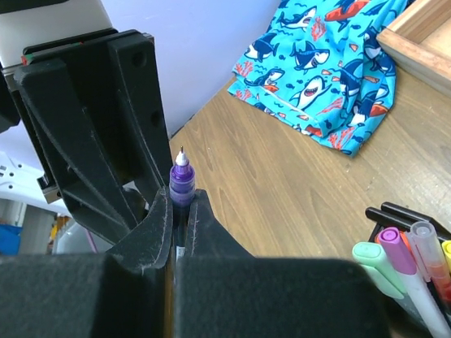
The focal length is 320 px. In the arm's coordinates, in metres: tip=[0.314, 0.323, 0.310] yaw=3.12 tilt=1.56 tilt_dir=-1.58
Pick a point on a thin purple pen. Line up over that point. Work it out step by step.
Thin purple pen: pixel (182, 181)
Where the gripper would land: (399, 306)
Gap right in the image ≈ 0.021 m, ignoring height (the point only appears left of the landing spot because of the viewpoint)
Gap up in the image ≈ -0.013 m, ignoring height (the point only appears above the landing spot because of the viewpoint)
Image right, in the arm's axes = (cos(yaw), sin(yaw)) = (cos(3.12), sin(3.12)) = (-1.000, 0.022)
Image up, in the arm's axes = (-sin(yaw), cos(yaw)) = (-0.022, -1.000)
Move = gap right × image right + gap up × image up = 0.021 × (-1.000, 0.022) + (-0.013) × (-0.022, -1.000) = (-0.021, 0.013) m
Target = tip + move = (0.314, 0.323) + (-0.021, 0.013) = (0.293, 0.336) m
Distance to move = √((-0.021)² + 0.013²) = 0.025 m
Lined up before the move (within 0.02 m)? 0.025 ≥ 0.02, so no
